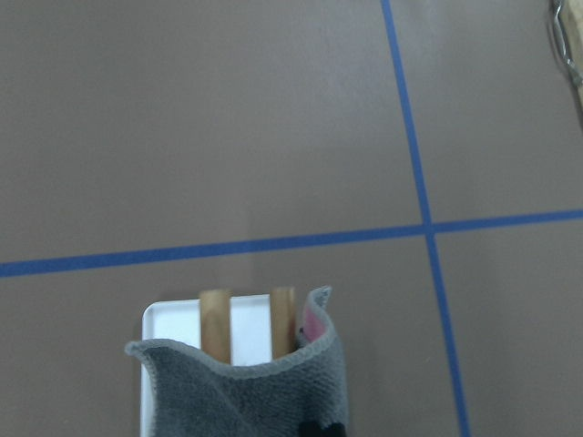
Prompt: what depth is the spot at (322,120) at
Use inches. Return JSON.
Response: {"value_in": 15.5}

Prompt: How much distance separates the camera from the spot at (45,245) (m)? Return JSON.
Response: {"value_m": 0.307}

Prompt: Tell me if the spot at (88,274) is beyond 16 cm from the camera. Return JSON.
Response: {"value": true}

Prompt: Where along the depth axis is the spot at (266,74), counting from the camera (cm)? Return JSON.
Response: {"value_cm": 38.6}

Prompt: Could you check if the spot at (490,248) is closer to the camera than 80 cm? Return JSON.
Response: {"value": true}

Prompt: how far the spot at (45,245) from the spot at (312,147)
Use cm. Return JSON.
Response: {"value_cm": 22.9}

